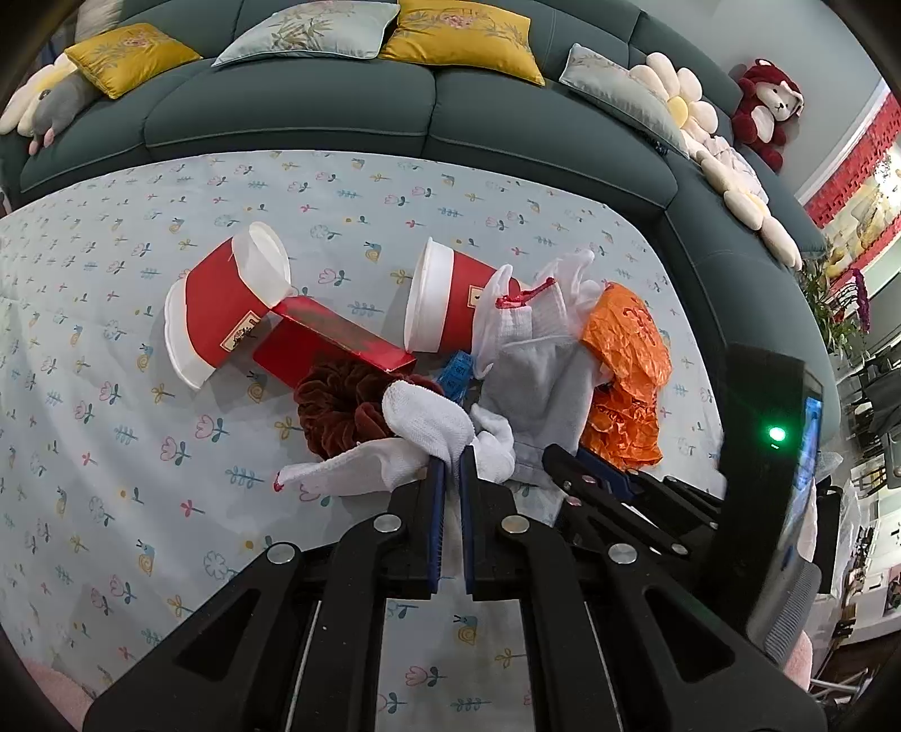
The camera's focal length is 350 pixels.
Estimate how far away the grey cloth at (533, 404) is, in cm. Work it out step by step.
Actual size ≈ 6.4 cm
Opposite edges: (482, 390), (586, 420)
Apparent size = √((586 − 482)² + (420 − 390)²) = 108 px
Distance from the camera = focal length × actual size ÷ apparent size = 350 × 6.4 ÷ 108 = 20.7 cm
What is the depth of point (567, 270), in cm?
20.7
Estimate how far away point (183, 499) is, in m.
0.147
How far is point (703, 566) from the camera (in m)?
0.074
